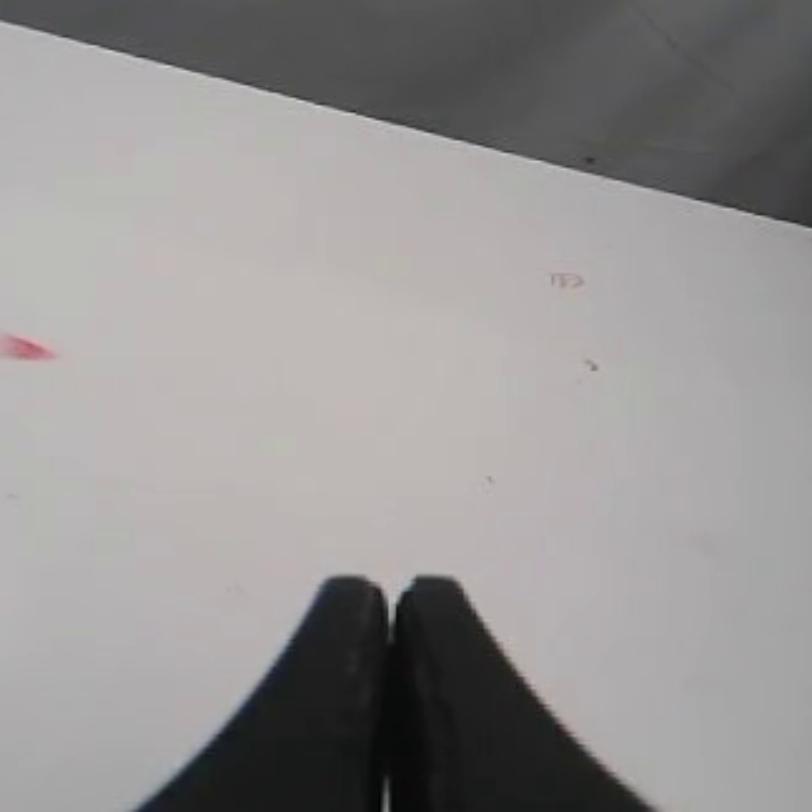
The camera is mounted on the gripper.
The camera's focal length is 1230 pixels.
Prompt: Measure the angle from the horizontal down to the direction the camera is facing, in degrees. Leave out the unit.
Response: 34

